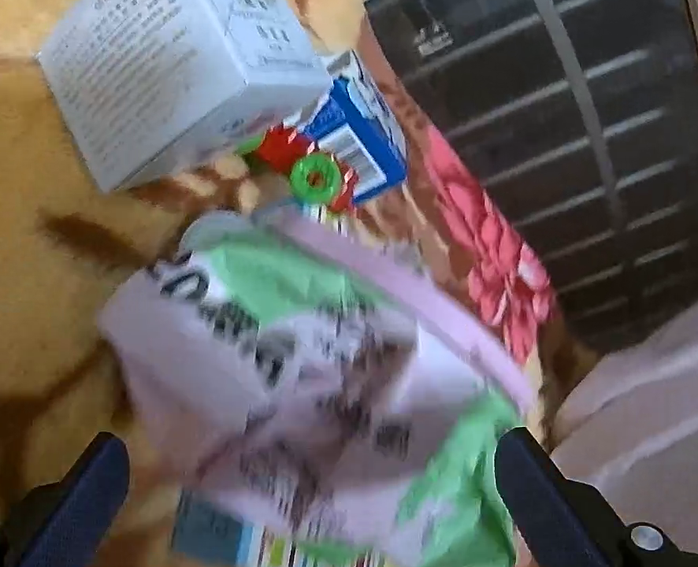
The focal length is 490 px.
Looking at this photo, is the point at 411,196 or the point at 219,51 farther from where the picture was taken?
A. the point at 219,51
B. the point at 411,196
B
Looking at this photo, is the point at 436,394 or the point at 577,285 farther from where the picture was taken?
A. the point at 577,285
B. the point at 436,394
A
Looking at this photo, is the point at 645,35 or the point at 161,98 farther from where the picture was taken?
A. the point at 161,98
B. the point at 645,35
B
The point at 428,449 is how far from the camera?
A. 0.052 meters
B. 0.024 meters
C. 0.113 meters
C
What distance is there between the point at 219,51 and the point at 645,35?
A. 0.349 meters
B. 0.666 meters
B
